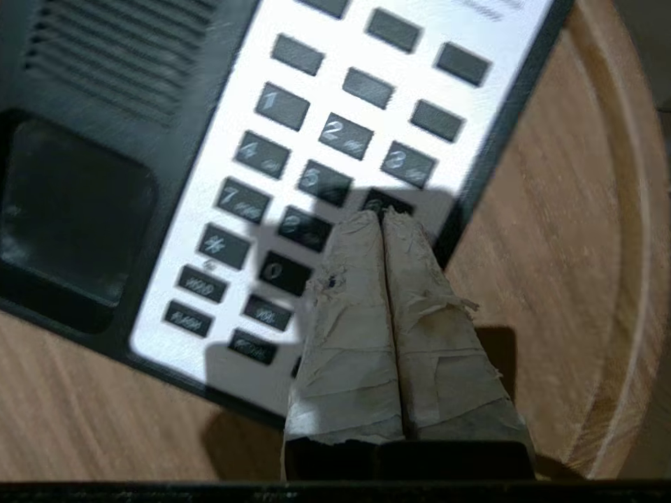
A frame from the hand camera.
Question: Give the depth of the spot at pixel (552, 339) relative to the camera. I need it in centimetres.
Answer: 17.7 cm

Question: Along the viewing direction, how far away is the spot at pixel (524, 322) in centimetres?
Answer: 17.7 cm

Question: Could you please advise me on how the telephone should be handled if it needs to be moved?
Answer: Grip it gently by the edges of its casing and avoid pressing the buttons.

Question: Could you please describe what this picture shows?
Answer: A gripper with two fingers wrapped in worn, pale tape reaches over the keypad of a dark telephone with a light panel, which rests on a round wooden surface.

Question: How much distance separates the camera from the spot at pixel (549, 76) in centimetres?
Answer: 17.4 cm

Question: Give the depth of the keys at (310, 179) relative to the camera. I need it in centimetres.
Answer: 13.4 cm

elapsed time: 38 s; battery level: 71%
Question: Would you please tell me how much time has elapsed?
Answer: 38 seconds

